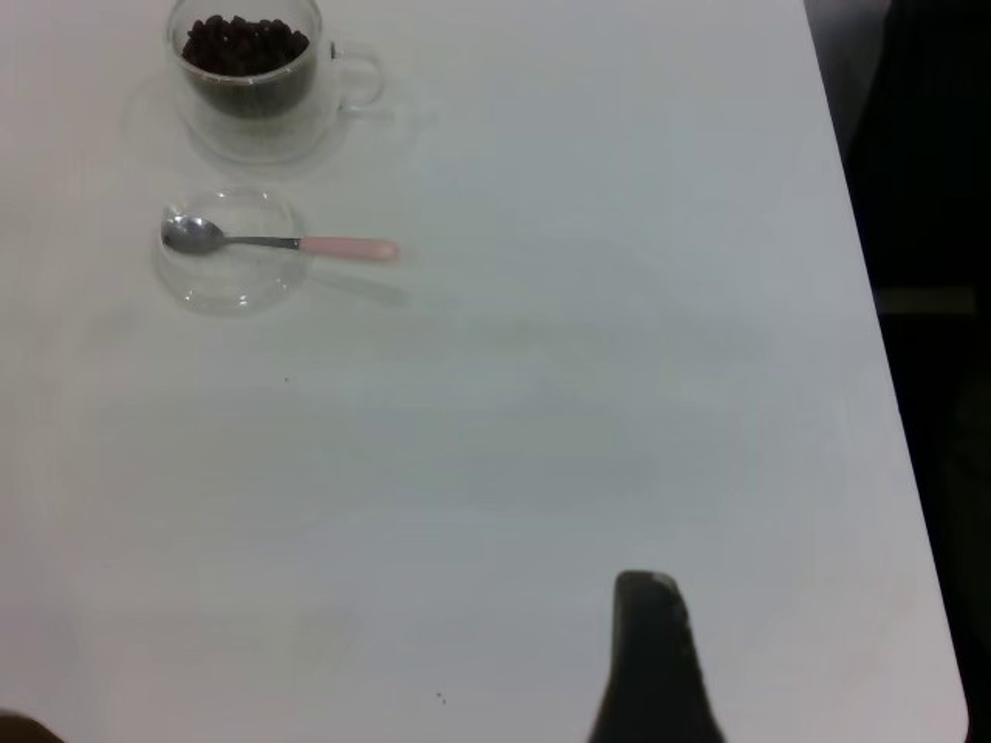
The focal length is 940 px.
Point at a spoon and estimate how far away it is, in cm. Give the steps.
Location: (194, 236)
Endpoints: (162, 231), (386, 259)
Size in the image = √((386 − 162)² + (259 − 231)²) = 226 px
Real size ≈ 13.0 cm
Distance = focal length × real size ÷ size in the image = 940 × 13.0 ÷ 226 = 54.1 cm
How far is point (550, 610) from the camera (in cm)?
46.0
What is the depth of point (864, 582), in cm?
47.6
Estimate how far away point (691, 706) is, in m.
0.091
